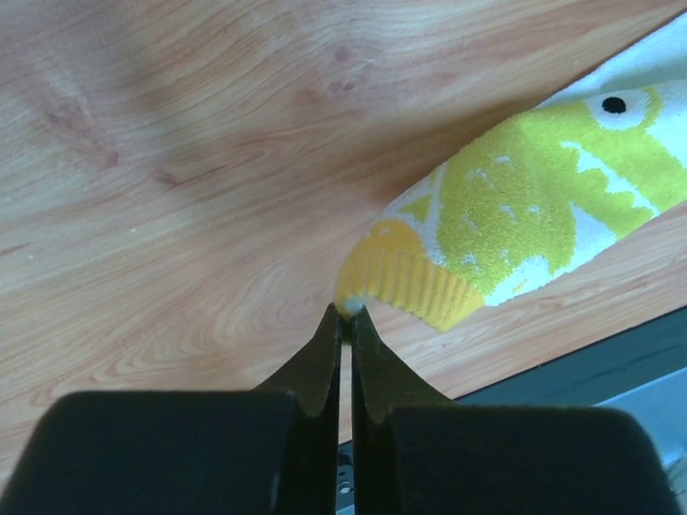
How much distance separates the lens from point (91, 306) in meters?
0.18

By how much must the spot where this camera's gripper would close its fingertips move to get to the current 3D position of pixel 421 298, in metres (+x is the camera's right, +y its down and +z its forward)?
(0.024, -0.008, -0.013)

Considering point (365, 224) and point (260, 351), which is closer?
point (365, 224)

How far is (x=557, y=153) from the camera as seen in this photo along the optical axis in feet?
0.55

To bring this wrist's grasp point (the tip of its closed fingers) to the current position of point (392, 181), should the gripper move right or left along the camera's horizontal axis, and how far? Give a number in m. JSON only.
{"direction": "right", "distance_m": 0.020}

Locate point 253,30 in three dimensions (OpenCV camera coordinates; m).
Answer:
(-0.031, -0.074, 0.133)

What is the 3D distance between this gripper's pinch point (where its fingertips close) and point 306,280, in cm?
6.5

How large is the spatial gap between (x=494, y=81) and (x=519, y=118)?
0.02 meters

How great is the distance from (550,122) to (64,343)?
235mm

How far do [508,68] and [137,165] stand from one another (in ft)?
0.48

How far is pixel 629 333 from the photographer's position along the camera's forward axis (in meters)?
0.35

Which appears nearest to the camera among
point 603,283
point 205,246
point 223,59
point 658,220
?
point 223,59

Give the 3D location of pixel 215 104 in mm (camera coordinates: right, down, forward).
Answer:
(-47, -54, 144)

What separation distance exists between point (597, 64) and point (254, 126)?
0.483ft

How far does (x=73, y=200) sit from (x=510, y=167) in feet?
0.54

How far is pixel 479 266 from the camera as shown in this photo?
143 millimetres

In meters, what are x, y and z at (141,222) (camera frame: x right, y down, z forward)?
(-0.083, -0.015, 0.164)

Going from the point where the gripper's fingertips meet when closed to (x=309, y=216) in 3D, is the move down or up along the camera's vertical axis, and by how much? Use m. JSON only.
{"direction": "up", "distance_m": 0.040}

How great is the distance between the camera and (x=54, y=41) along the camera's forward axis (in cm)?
12.0

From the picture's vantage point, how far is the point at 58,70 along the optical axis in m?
0.12

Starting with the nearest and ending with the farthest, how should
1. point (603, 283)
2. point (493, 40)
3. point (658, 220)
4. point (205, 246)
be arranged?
1. point (493, 40)
2. point (205, 246)
3. point (658, 220)
4. point (603, 283)

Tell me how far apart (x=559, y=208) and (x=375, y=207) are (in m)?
0.08

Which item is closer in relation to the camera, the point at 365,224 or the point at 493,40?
the point at 493,40

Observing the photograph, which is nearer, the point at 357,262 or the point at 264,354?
the point at 357,262

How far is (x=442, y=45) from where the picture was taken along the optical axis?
154 mm

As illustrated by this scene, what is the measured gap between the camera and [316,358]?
0.10 m

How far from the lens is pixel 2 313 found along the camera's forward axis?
0.565 feet
